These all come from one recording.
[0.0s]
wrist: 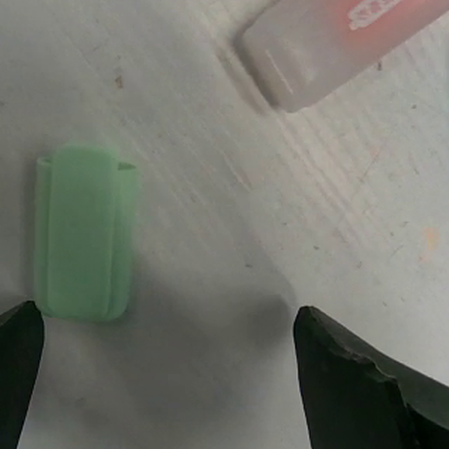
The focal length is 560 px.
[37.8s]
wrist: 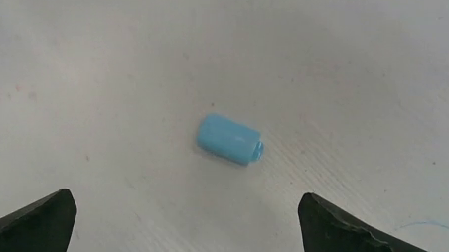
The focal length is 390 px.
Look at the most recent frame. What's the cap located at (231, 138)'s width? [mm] 25
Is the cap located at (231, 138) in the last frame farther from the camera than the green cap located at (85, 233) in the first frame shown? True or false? true
